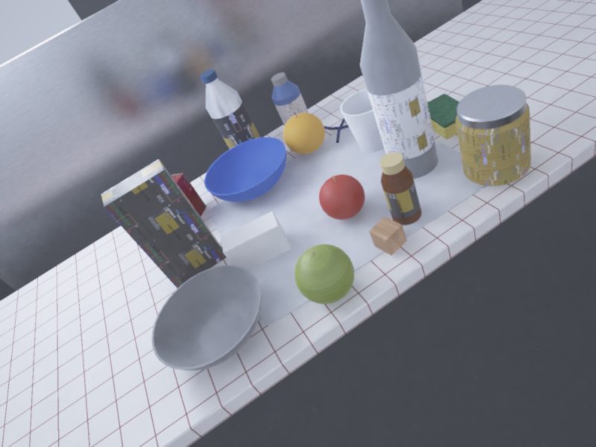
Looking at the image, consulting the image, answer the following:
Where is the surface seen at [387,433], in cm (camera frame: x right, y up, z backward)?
(26.4, -62.5, -128.5)

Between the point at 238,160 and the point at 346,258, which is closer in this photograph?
the point at 346,258

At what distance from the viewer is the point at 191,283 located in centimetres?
62.6

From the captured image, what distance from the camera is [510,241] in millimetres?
1598

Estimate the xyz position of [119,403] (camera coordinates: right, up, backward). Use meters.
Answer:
(-0.238, -0.240, -0.577)

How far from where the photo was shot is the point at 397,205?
58.8 cm

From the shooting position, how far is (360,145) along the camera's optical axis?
30.24 inches

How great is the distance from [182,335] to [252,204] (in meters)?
0.276

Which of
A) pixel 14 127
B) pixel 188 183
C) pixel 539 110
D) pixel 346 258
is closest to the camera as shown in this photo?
pixel 346 258

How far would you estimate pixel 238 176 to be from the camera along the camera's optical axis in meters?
0.854

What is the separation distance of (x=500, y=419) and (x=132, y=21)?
1.363 m

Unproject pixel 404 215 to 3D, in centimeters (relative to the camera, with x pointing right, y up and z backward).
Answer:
(14.7, 1.1, -59.7)

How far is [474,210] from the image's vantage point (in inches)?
23.08

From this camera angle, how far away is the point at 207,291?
63.1 centimetres

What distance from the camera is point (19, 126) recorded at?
0.916m

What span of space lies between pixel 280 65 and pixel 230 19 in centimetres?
16.6

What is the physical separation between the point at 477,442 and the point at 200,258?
0.979 meters

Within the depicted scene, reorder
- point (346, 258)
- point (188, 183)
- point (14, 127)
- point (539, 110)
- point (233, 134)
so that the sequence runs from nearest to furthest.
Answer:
point (346, 258) → point (539, 110) → point (188, 183) → point (233, 134) → point (14, 127)

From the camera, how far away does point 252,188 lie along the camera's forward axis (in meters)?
0.732

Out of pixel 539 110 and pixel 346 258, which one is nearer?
pixel 346 258

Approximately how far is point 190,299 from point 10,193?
2.046 feet

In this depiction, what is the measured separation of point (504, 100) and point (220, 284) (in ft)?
1.486
